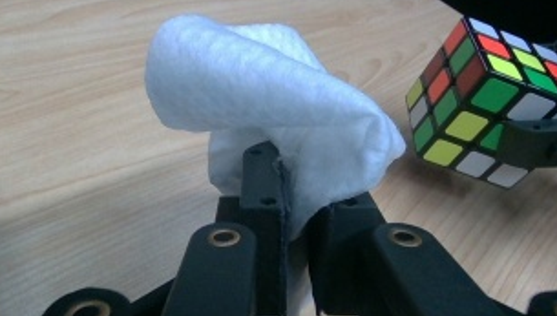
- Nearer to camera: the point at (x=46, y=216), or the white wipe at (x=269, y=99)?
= white wipe at (x=269, y=99)
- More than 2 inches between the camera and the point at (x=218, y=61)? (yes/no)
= yes
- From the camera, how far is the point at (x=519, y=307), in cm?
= 20
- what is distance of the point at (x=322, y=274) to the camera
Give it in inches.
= 3
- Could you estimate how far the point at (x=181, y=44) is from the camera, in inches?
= 4
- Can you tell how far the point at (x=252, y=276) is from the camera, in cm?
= 6
